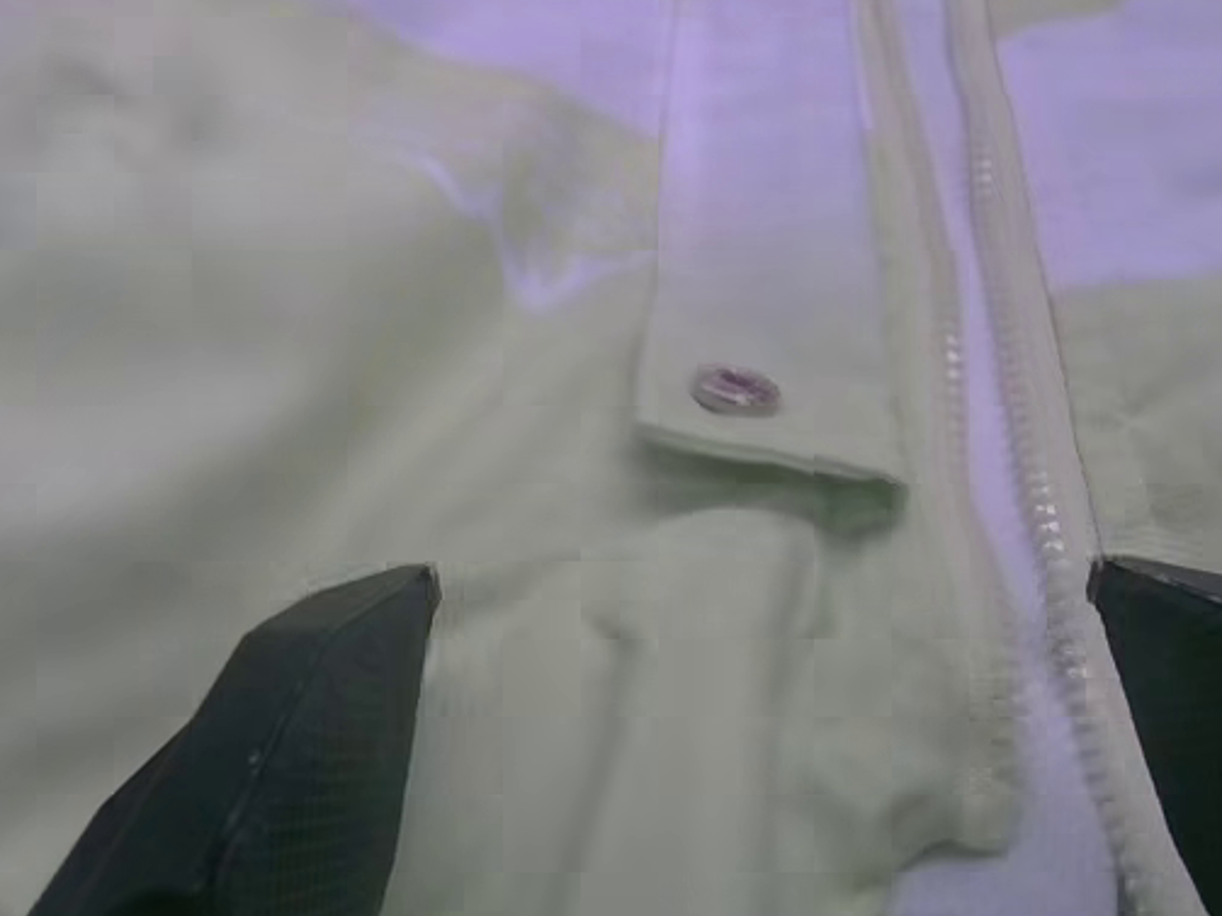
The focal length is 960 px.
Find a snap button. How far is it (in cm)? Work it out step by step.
Pixel: (732, 387)
Endpoints: (691, 392), (778, 392)
Size in the image = 778 − 691 = 87 px
Physical size ≈ 1.2 cm
Depth = focal length × physical size ÷ size in the image = 960 × 1.2 ÷ 87 = 13.2 cm
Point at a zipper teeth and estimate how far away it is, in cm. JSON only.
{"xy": [1024, 426], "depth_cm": 13.2}
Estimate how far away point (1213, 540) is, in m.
0.123
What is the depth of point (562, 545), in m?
0.118
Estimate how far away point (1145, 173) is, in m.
0.166
